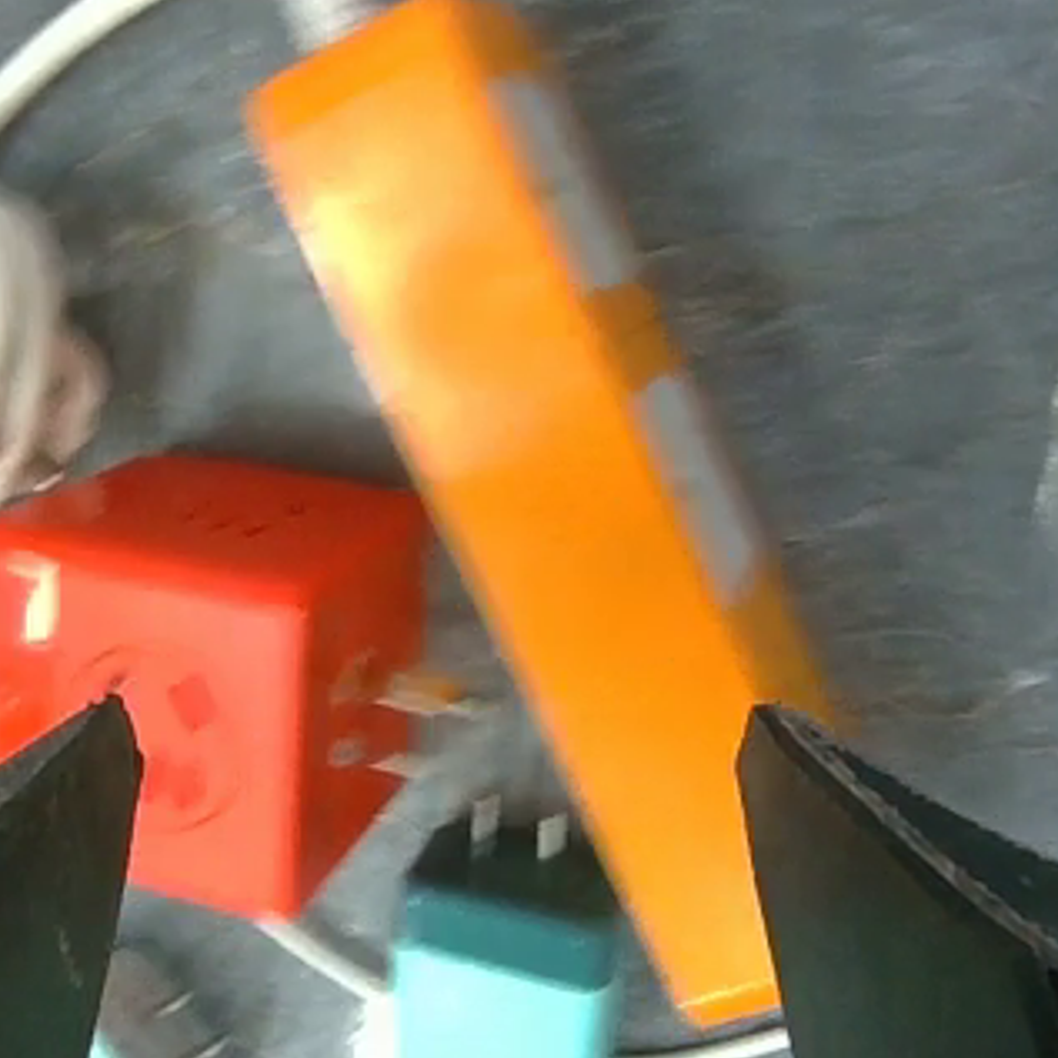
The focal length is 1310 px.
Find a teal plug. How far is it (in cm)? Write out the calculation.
Pixel: (508, 986)
Edge pixels: (399, 940), (619, 982)
Size in pixels = √((619 − 399)² + (982 − 940)²) = 224 px
Actual size ≈ 4.1 cm
Depth = focal length × actual size / size in pixels = 1310 × 4.1 / 224 = 24.0 cm
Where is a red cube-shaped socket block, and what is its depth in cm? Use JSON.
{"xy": [241, 599], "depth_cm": 19.4}
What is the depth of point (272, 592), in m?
0.193
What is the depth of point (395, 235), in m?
0.180
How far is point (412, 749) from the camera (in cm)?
25.1
